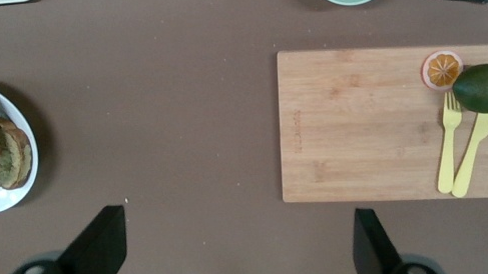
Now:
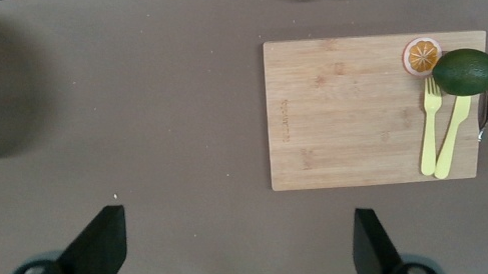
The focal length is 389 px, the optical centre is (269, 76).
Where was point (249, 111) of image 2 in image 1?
[261, 121]
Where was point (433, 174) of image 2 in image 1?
[450, 192]
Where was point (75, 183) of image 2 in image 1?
[87, 186]
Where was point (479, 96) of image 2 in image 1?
out of view
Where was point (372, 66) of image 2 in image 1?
[389, 79]
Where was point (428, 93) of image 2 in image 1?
[447, 108]
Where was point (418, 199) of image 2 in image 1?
[434, 217]
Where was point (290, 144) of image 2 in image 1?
[302, 156]
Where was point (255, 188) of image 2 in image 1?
[265, 198]
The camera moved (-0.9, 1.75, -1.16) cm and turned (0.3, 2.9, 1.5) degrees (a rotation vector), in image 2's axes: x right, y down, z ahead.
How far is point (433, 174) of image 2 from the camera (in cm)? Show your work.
In image 1: (450, 192)
Lens distortion: small
With the camera's turn undone = (450, 192) rotated by (-0.3, -2.9, -1.5) degrees = (430, 187)
Shift in y = 187 - 174 = 13 px
Pixels from centre = 187 - 76 = 111 px
Depth = (focal length · move down - pixels from centre · move ahead) / shift = (389 · 1.75 - 111 · (-1.16)) / 13 = (680.75 - (-128.76)) / 13 = 809.51 / 13 = 62.3 cm
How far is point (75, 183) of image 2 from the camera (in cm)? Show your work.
In image 1: (87, 186)
Lens distortion: small
With the camera's turn undone = (87, 186) rotated by (-0.3, -2.9, -1.5) degrees = (65, 196)
Shift in y = 196 - 183 = 13 px
Pixels from centre = 196 - 76 = 120 px
Depth = (focal length · move down - pixels from centre · move ahead) / shift = (389 · 1.75 - 120 · (-1.16)) / 13 = (680.75 - (-139.2)) / 13 = 819.95 / 13 = 63.1 cm
